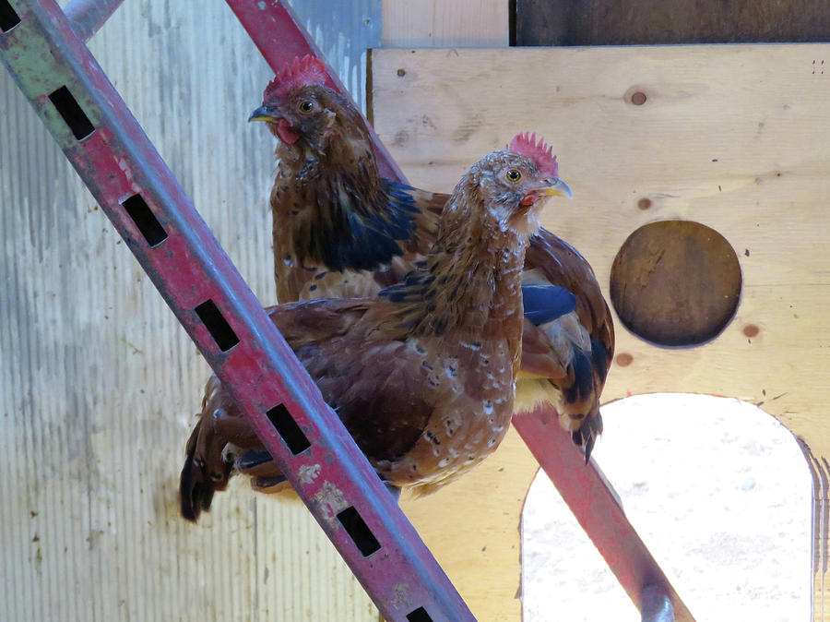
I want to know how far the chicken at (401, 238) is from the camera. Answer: 90.3 centimeters
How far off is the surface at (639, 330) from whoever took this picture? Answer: 113.9 centimeters
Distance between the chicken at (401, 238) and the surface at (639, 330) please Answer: 33.8 centimeters
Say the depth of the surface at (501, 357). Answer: 78.8 centimeters
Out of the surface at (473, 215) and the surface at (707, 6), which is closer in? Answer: the surface at (473, 215)
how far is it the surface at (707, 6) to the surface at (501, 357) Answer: 50.3 centimeters
